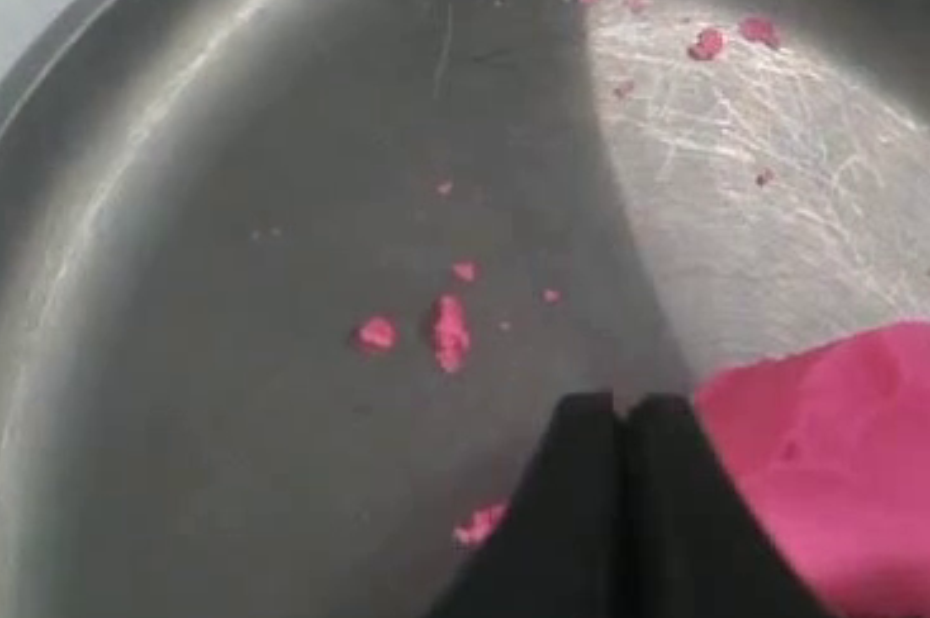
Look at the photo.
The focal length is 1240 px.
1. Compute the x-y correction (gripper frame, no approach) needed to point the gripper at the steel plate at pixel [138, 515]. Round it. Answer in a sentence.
To line the gripper up with the steel plate at pixel [138, 515] in its own frame, it should move 2 inches to the left and 1 inch down.
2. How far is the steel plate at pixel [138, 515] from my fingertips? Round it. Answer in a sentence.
The straight-line distance between the gripper tips and the steel plate at pixel [138, 515] is 3 inches.
